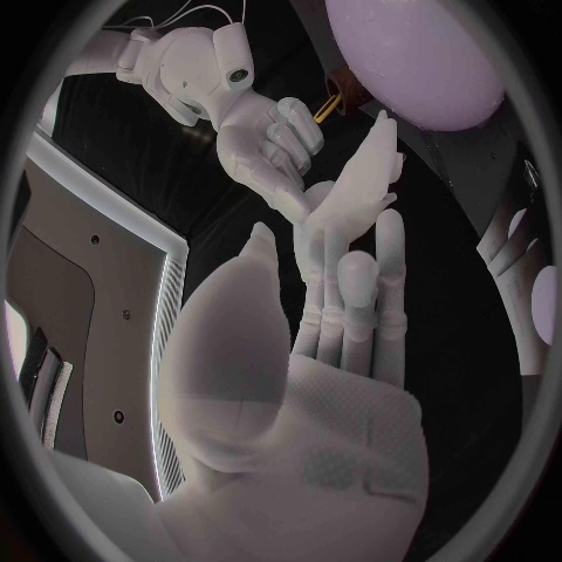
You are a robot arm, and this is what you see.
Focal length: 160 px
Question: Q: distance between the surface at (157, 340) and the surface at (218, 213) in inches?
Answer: 37.7 inches.

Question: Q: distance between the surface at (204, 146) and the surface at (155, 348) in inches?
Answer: 49.0 inches.

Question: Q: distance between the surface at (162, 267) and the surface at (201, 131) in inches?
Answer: 37.0 inches.

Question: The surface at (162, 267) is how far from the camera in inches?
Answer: 45.1 inches.

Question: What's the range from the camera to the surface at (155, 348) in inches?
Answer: 38.0 inches.

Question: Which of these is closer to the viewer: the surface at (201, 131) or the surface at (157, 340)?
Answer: The surface at (201, 131).

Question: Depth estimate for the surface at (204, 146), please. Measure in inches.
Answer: 33.1 inches.

